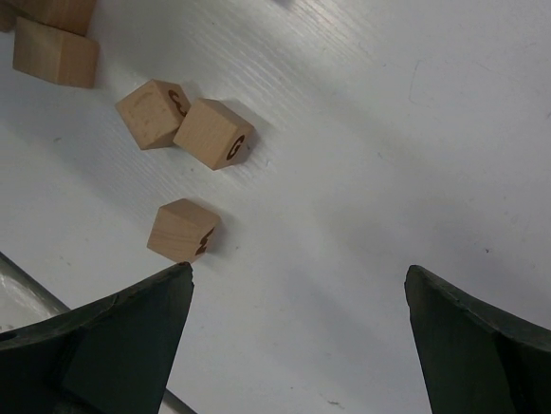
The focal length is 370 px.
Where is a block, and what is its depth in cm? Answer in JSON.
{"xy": [153, 113], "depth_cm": 21.0}
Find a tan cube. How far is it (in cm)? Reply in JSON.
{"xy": [184, 227], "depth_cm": 22.6}
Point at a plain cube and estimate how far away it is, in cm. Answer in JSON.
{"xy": [72, 16], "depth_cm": 21.8}
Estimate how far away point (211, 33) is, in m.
0.222
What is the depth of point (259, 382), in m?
0.282
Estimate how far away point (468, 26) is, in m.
0.201
